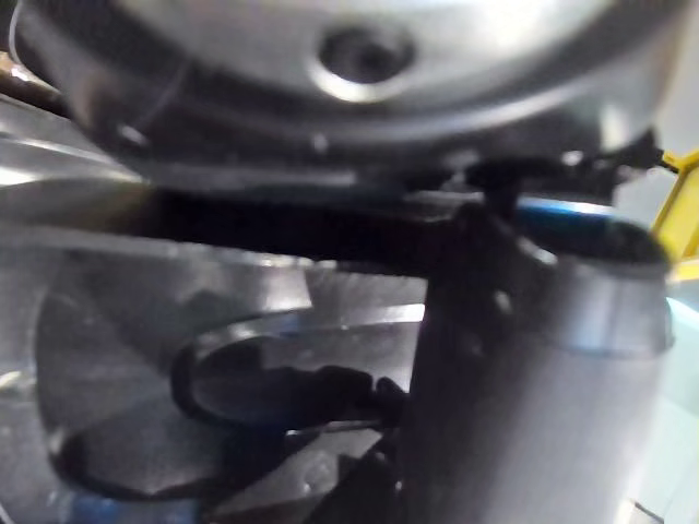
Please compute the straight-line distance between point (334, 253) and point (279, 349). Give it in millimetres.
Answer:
About 89 mm, straight-line.
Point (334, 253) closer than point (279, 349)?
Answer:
yep
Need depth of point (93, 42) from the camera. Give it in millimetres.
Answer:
Around 38 mm.
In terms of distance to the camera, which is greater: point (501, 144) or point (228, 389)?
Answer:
Probably point (228, 389).
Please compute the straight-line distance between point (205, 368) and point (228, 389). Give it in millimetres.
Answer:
They're about 15 mm apart.
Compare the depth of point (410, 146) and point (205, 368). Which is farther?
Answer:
Point (205, 368) is more distant.
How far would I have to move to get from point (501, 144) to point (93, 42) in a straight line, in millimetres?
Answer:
That's roughly 52 mm.
